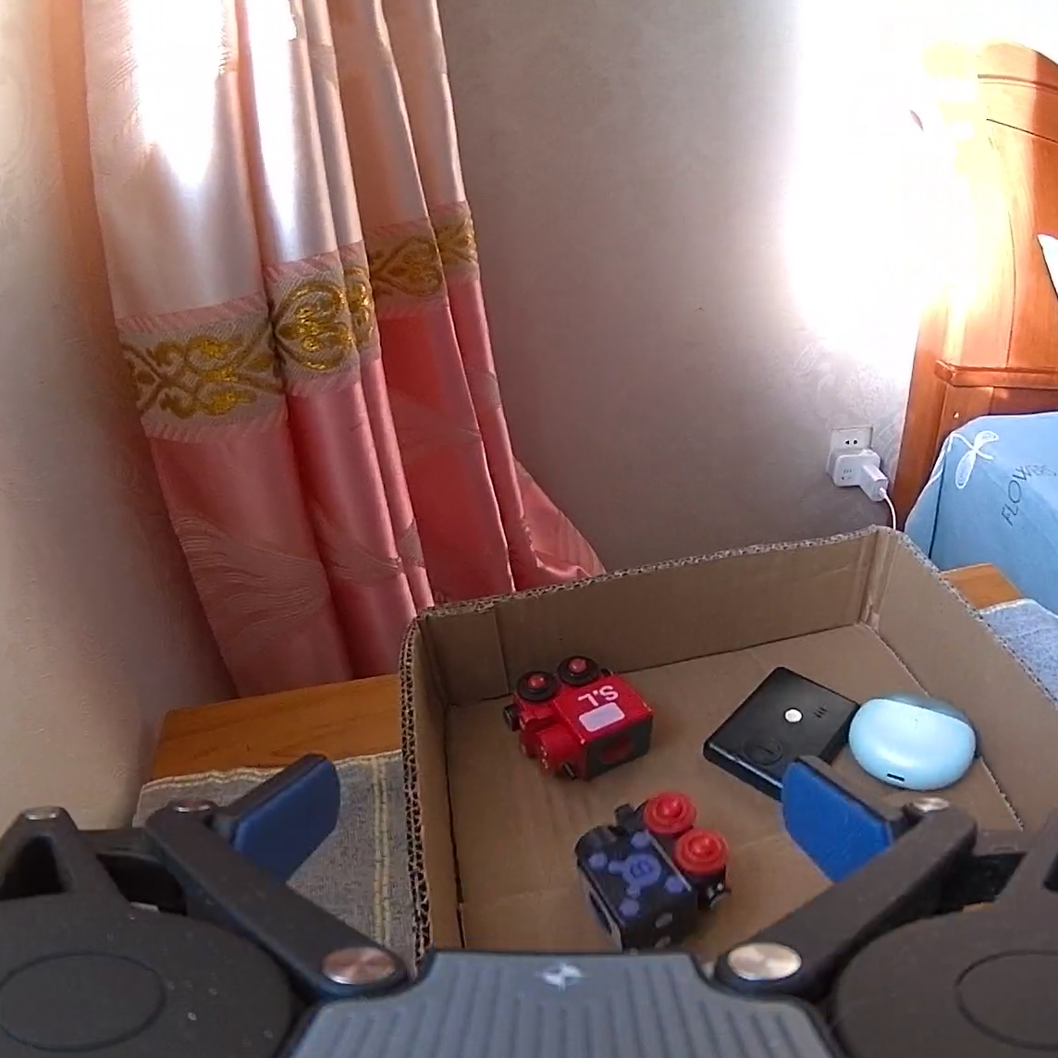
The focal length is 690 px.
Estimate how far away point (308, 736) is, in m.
0.343
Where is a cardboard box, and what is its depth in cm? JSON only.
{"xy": [858, 614], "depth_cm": 36.5}
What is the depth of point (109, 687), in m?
0.321
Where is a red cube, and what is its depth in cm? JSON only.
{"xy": [576, 719], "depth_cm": 28.8}
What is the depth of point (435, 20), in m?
0.439
